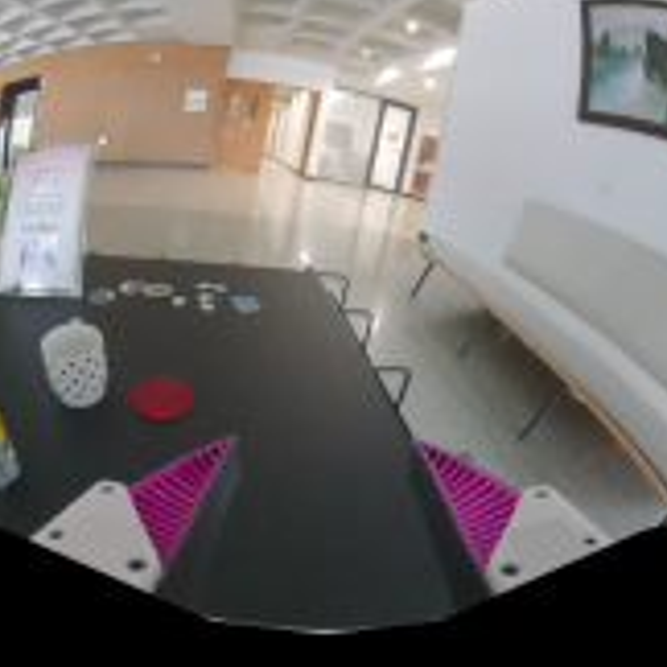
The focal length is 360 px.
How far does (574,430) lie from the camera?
3.914ft

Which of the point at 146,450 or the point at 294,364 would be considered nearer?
the point at 146,450

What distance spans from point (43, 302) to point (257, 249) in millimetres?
2258

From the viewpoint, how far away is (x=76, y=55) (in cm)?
378.1

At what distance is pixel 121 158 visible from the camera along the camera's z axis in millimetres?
5215

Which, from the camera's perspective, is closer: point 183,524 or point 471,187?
point 183,524

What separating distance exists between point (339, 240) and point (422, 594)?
10.444 feet

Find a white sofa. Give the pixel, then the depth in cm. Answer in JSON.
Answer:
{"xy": [627, 323], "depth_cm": 117.1}

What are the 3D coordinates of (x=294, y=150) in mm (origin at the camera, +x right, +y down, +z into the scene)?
(-732, -3446, 6160)

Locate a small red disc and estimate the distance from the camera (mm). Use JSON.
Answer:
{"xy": [158, 384], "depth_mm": 463}

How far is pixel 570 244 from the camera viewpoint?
160.6 cm

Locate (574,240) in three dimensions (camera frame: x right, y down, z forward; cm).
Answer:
(131.2, -47.4, 158.1)

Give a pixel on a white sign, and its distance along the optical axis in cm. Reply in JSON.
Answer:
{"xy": [47, 220], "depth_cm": 54.1}

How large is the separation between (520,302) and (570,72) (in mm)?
1855

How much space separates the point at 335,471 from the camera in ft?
1.344

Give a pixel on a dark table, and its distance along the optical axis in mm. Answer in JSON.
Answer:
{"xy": [298, 467], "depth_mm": 404}

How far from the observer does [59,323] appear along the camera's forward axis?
0.516 metres

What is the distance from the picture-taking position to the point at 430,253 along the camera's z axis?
2.011m

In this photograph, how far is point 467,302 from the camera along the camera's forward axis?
2.331 meters

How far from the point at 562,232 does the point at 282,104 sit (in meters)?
6.005

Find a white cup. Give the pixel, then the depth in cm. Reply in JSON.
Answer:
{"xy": [76, 364], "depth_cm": 34.4}

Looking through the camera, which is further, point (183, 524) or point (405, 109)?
point (405, 109)
